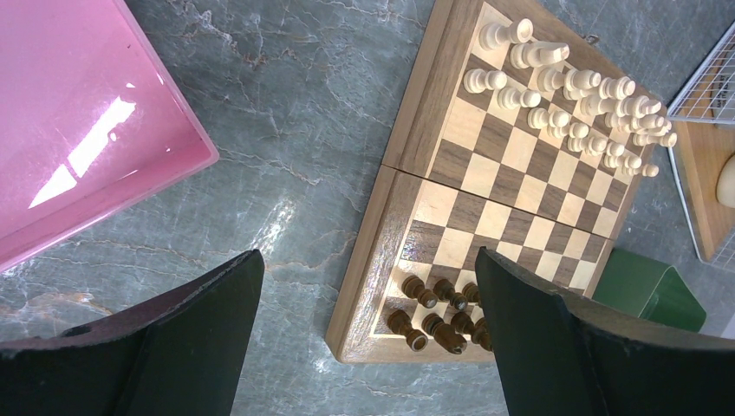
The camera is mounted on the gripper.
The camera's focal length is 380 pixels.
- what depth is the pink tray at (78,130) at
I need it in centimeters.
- 18.0cm
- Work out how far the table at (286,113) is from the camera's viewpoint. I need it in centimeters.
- 22.7cm
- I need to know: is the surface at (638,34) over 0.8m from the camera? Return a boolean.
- False
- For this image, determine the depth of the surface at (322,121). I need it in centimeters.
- 23.9cm
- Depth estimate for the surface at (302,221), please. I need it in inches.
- 9.9in
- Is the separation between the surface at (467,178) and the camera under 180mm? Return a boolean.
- False
